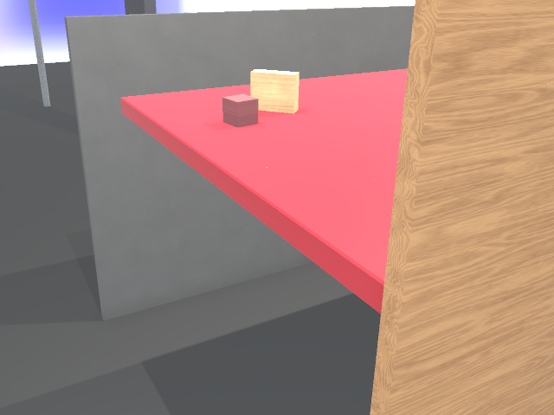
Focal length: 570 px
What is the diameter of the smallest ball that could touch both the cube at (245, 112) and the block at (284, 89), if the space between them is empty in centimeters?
5.6
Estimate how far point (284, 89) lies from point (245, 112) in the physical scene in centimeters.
10.1
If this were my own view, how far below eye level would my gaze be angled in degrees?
24
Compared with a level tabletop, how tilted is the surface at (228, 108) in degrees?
90
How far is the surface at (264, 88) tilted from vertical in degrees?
0
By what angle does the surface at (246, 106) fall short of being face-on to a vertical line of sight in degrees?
90
